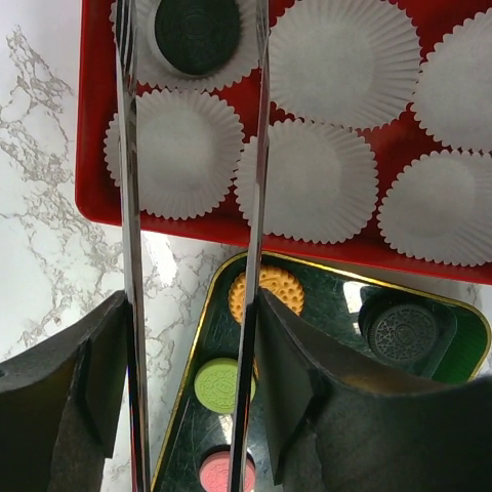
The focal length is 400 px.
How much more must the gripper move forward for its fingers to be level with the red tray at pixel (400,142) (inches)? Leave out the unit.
4

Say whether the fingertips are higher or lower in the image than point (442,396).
higher

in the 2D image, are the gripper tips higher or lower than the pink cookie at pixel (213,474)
higher

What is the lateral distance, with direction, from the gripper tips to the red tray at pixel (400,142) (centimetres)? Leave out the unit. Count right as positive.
12

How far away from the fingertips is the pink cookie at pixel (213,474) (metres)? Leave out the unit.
0.23

